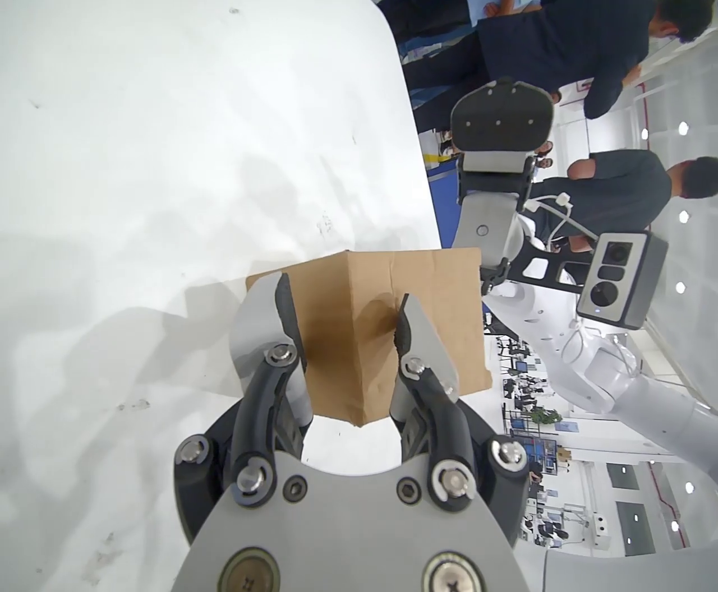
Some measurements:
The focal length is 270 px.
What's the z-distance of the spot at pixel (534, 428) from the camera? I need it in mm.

About 5762 millimeters.

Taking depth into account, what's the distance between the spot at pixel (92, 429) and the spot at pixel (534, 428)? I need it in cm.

About 755.9 centimeters.

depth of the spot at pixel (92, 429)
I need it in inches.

About 4.0 inches.

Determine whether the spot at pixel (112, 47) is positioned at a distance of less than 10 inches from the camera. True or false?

True.

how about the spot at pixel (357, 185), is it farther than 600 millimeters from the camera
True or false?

False.

